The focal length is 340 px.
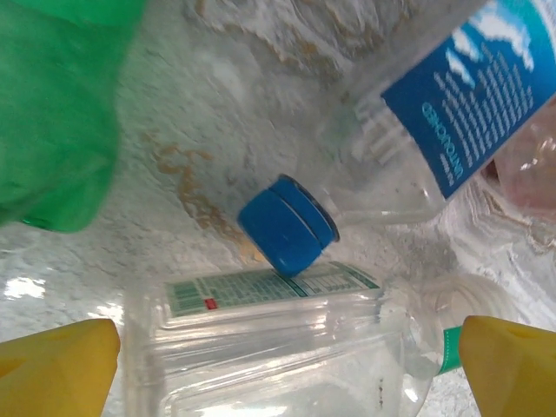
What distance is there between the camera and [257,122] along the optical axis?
0.460ft

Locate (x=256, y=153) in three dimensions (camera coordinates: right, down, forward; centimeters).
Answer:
(-1.1, -2.3, 14.2)

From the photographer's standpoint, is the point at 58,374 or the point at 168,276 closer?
the point at 58,374

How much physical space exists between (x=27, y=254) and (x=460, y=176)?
0.500ft

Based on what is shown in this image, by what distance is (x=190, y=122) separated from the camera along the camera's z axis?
13.2 cm

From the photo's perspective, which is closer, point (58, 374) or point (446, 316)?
point (58, 374)

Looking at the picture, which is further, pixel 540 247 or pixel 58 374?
pixel 540 247

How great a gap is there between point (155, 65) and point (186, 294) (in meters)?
0.08

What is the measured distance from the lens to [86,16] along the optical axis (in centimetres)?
11.4

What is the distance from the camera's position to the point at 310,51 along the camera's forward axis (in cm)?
14.2

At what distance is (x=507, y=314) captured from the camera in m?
0.15

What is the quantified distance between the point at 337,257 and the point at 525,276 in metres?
0.13

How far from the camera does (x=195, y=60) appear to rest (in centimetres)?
12.9

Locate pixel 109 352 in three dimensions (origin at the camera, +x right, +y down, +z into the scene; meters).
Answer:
(-0.046, 0.038, 0.090)

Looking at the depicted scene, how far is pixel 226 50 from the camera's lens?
0.13m

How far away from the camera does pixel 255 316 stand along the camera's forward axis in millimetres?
100

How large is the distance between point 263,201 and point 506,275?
0.17m
